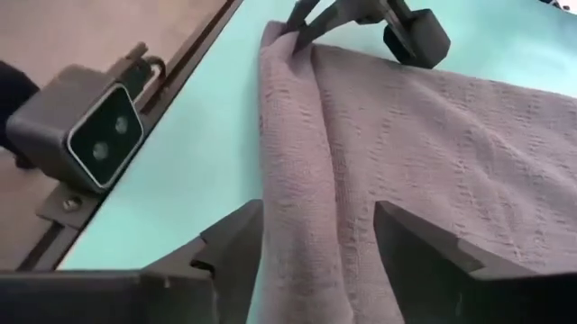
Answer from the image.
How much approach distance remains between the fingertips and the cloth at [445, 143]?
About 138 millimeters.
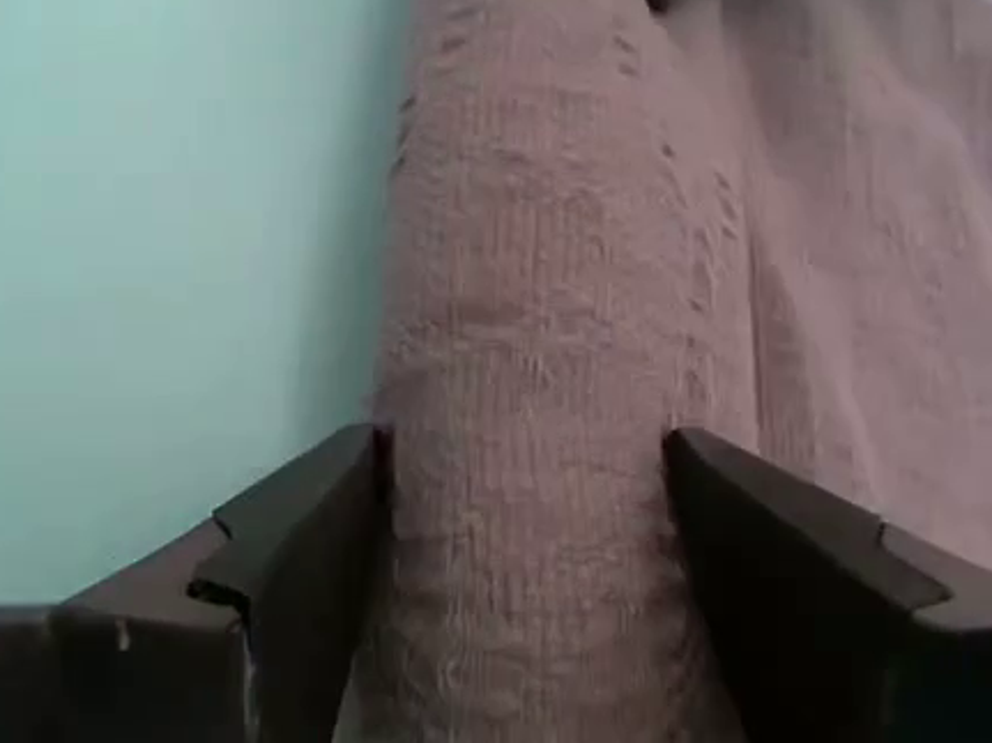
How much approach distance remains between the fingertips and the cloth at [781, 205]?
About 69 millimeters.
